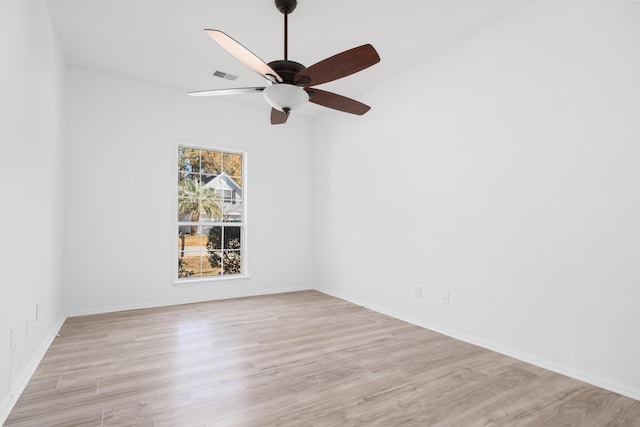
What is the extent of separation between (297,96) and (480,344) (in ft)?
8.31

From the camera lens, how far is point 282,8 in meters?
2.68

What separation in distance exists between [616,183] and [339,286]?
338 centimetres

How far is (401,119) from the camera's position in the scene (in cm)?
386

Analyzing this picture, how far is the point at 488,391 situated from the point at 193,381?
186 centimetres

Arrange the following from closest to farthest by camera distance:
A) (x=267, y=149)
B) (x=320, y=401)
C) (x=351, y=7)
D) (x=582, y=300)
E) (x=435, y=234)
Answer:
(x=320, y=401) < (x=582, y=300) < (x=351, y=7) < (x=435, y=234) < (x=267, y=149)

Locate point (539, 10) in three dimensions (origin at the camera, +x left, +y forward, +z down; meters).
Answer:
(-1.68, 2.61, -1.55)

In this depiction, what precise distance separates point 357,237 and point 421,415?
111 inches

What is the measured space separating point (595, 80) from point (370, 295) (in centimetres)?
301

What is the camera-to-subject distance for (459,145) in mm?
3199

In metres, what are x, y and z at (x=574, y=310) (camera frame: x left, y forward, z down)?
(-1.77, 2.38, 0.67)

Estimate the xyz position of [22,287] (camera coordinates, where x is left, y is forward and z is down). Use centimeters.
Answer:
(191, 219, 48)

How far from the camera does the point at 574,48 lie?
240 centimetres

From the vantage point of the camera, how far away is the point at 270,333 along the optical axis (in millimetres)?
3219

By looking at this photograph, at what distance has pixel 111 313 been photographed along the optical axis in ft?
12.9

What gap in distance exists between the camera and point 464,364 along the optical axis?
8.27ft

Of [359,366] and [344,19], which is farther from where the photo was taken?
[344,19]

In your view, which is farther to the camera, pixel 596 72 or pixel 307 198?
pixel 307 198

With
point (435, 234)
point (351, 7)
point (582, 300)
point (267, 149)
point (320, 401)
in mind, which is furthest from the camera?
point (267, 149)

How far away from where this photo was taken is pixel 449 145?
3.29 meters

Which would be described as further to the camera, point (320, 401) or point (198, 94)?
point (198, 94)

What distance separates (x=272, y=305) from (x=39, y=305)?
92.5 inches

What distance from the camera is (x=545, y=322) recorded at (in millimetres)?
2523
